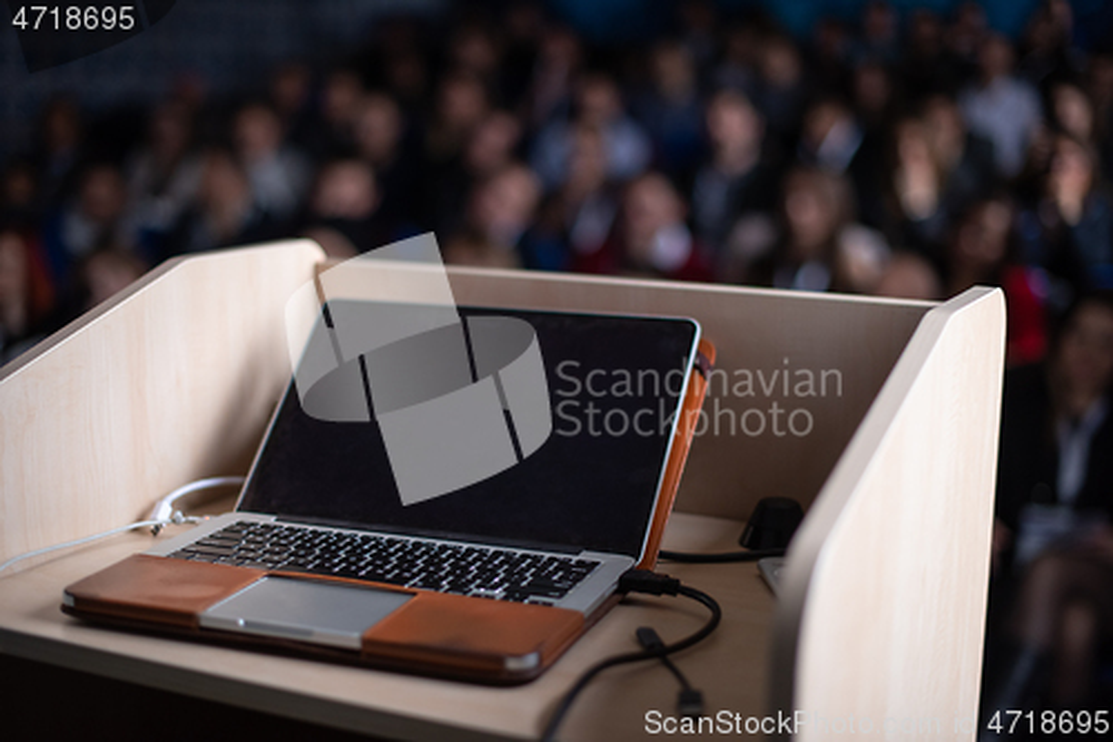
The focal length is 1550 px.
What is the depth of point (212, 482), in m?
1.13
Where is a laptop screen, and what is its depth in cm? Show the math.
Position in the image: (533, 491)
Edge pixels: (239, 509), (675, 411)
Size in the image = √((675 - 239)² + (509 - 411)²) = 447 px
Physical size ≈ 30.4 cm
Depth = focal length · physical size / size in the image = 1550 · 30.4 / 447 = 105.4 cm
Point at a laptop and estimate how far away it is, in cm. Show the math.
Position in the image: (428, 535)
Edge pixels: (76, 616), (700, 402)
Size in the image = √((700 - 76)² + (616 - 402)²) = 660 px
Physical size ≈ 43.2 cm
Depth = focal length · physical size / size in the image = 1550 · 43.2 / 660 = 101.5 cm
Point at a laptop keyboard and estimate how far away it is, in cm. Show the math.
Position in the image: (392, 562)
Edge pixels: (174, 553), (579, 580)
Size in the image = √((579 - 174)² + (580 - 553)²) = 406 px
Physical size ≈ 25.6 cm
Depth = focal length · physical size / size in the image = 1550 · 25.6 / 406 = 97.7 cm
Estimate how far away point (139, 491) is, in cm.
109.7
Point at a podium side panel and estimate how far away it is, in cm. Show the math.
Position in the image: (900, 547)
Edge pixels: (860, 729), (971, 293)
Size in the image = √((971 - 860)² + (729 - 293)²) = 450 px
Physical size ≈ 25.1 cm
Depth = focal length · physical size / size in the image = 1550 · 25.1 / 450 = 86.5 cm
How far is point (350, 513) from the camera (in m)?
1.05
